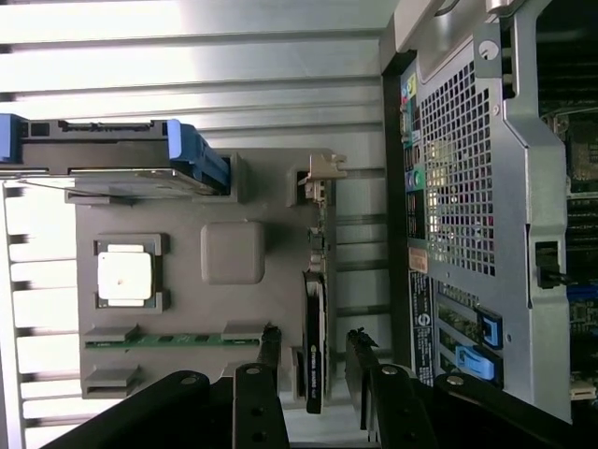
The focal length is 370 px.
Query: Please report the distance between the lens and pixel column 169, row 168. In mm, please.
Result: About 160mm
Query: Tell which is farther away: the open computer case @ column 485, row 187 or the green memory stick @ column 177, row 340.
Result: The green memory stick
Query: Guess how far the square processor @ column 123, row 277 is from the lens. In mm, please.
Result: About 293mm
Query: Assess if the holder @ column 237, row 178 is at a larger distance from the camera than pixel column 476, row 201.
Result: Yep
